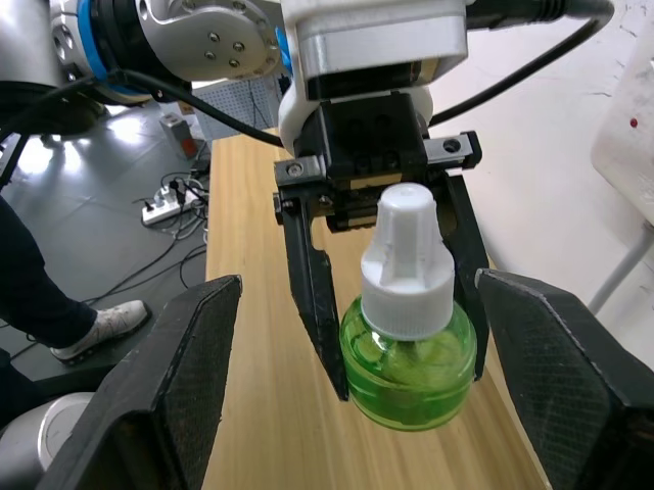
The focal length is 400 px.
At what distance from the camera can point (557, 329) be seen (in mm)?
70

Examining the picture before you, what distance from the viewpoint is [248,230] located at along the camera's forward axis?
1.542ft

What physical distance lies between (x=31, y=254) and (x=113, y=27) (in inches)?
34.44

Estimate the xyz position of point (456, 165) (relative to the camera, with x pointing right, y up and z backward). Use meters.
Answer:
(0.047, 0.029, -0.148)

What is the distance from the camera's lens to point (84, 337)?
1.06m

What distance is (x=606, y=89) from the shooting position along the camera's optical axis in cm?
21.7

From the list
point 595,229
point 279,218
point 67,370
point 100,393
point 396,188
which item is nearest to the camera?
point 100,393

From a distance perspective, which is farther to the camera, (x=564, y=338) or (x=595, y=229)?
(x=595, y=229)

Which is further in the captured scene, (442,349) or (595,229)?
(595,229)

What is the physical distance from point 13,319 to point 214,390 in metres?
1.10

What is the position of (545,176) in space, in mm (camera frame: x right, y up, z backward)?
(158, 51, -293)

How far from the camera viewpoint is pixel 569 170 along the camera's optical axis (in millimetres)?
263

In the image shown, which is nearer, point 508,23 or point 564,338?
point 564,338

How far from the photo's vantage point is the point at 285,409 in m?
0.32

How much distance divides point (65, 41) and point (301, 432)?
293mm

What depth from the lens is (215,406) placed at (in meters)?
0.08

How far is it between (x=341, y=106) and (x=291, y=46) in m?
0.04

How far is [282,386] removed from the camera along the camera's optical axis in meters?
0.34

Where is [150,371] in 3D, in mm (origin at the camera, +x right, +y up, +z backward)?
(-28, -20, -63)

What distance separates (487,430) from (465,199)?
0.719 feet

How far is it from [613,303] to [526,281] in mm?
216

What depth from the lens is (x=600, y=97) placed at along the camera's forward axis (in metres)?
0.22

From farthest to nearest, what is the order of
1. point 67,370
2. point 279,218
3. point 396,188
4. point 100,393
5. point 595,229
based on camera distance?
point 67,370 > point 595,229 > point 279,218 > point 396,188 > point 100,393
